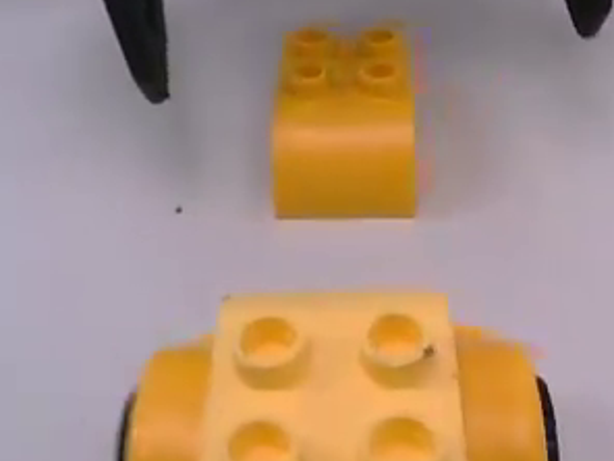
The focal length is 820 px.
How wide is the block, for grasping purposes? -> 3.1 centimetres
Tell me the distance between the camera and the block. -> 17.5 centimetres
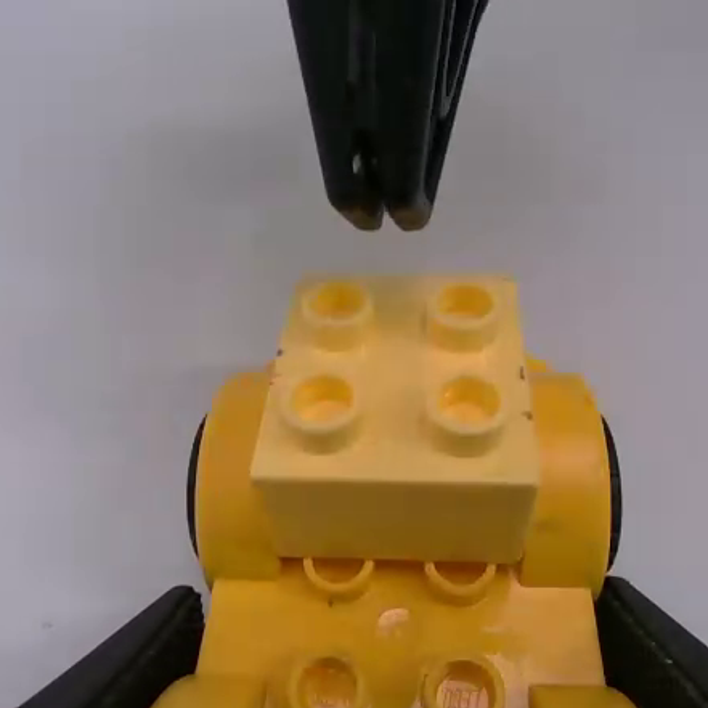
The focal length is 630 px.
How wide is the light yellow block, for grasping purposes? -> 3.2 centimetres
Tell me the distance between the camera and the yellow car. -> 7.7 centimetres
